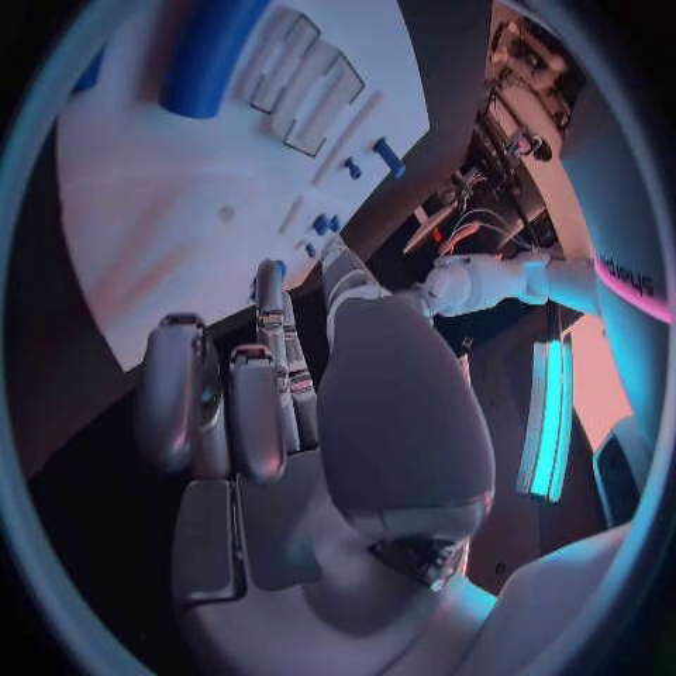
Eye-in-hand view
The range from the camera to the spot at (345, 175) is 21 cm.
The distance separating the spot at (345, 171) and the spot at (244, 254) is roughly 15 cm.
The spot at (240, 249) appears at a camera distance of 20 cm.
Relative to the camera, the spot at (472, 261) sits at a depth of 40 cm.
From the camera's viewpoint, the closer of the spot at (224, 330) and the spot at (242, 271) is the spot at (242, 271).
